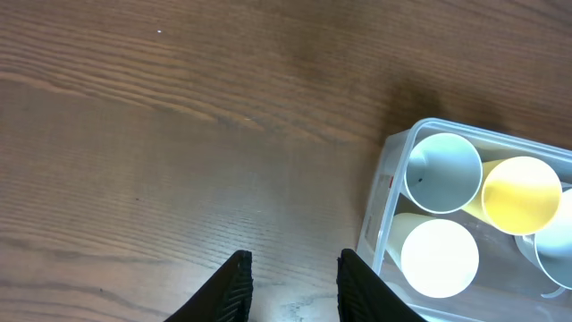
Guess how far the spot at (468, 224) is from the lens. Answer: Roughly 37.1 cm.
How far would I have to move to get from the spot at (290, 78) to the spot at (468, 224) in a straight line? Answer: Roughly 29.5 cm.
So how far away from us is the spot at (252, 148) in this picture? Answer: Roughly 35.9 cm.
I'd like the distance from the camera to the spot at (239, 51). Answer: Roughly 35.4 cm.
